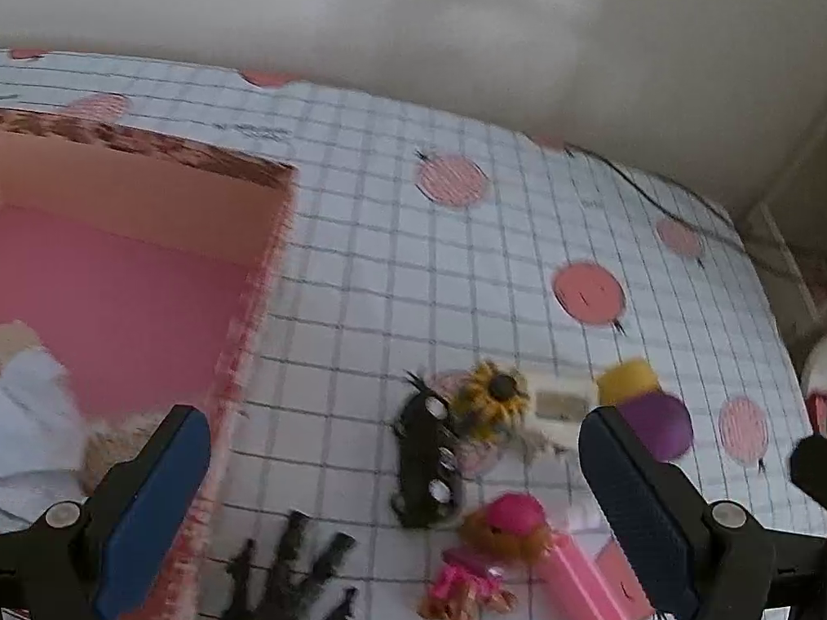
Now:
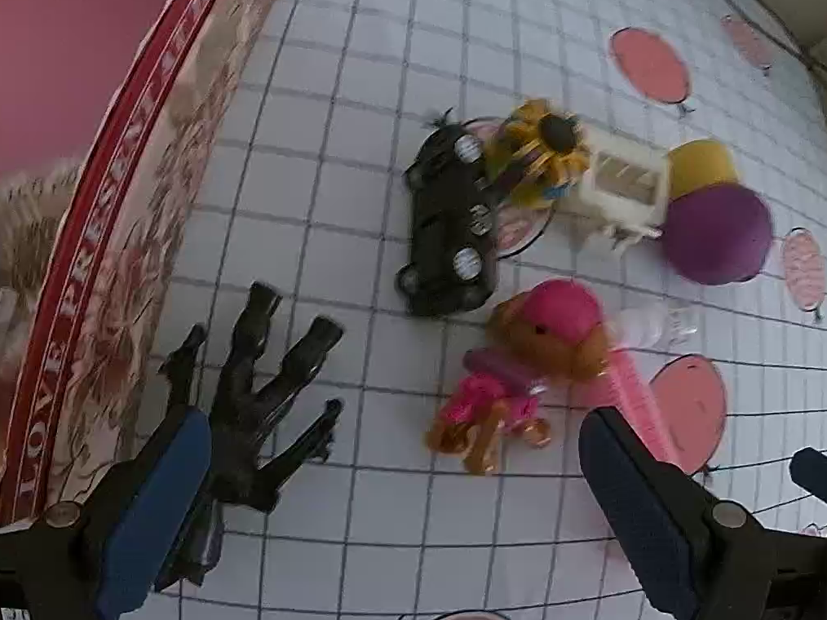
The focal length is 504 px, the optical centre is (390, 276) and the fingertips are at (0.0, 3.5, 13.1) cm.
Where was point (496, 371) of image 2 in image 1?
[465, 560]
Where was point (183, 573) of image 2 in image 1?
out of view
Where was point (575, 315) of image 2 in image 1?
[523, 517]
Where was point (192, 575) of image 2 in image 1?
out of view
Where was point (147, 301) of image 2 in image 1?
[215, 523]
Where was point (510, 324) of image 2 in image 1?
[476, 527]
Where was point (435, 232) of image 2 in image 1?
[415, 468]
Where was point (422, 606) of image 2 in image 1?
out of view
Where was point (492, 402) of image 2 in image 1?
[464, 581]
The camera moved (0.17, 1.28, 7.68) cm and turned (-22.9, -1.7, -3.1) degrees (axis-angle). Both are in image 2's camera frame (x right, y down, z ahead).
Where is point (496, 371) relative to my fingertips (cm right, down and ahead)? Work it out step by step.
In image 1: (465, 560)
Lens distortion: too large to triangulate
Depth ~ 16.1 cm
Right of the camera = (x - centre x) * depth / focal length = (496 - 390) * 16.1 / 504 = 3.4 cm
Down from the camera = (y - centre y) * depth / focal length = (371 - 276) * 16.1 / 504 = 3.0 cm
Offset = (right, down, depth) - fingertips = (3.4, 3.0, 16.1) - (0.0, 3.5, 13.1) = (3.4, -0.5, 3.0) cm
Would the fingertips close on that exact spot? no
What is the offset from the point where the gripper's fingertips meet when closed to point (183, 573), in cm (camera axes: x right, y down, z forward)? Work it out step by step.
In image 1: out of view, so can't triangulate
Depth ~ 13.3 cm
Right of the camera ~ -6.8 cm
Down from the camera ~ 9.7 cm
Offset = (right, down, depth) - fingertips = (-6.8, 9.7, 13.3) - (0.0, 3.5, 13.1) = (-6.8, 6.2, 0.2) cm
Would the fingertips close on that exact spot? no
